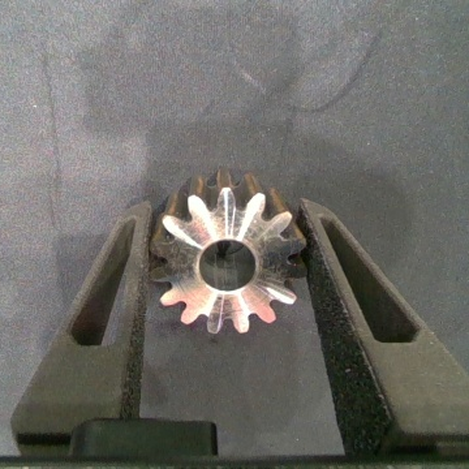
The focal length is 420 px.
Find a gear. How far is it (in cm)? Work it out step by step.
Position in the image: (226, 248)
Endpoints: (228, 172), (228, 318)
Size in pixels = 318 - 172 = 146 px
Physical size: about 4.2 cm
Distance from the camera = focal length * physical size / size in pixels = 420 * 4.2 / 146 = 12.1 cm
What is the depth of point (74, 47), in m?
0.118
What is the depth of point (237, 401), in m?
0.159
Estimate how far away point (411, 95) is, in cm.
11.7
